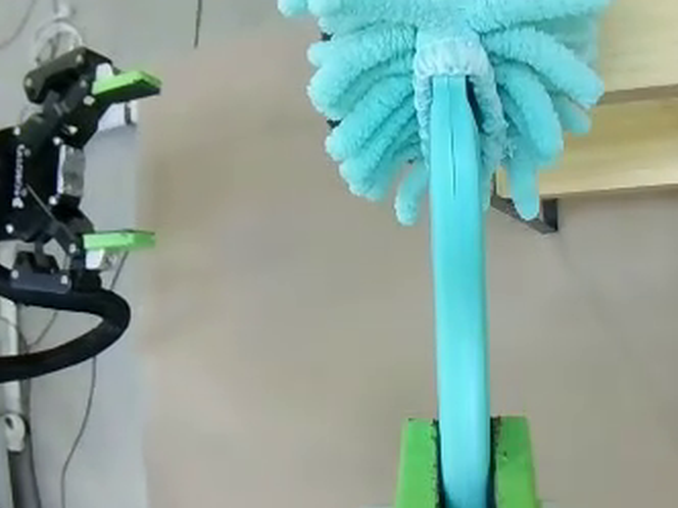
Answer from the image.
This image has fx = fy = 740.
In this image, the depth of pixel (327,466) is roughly 62 cm.
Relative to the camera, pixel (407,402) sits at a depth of 59 cm.
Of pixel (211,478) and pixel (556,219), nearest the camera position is pixel (556,219).
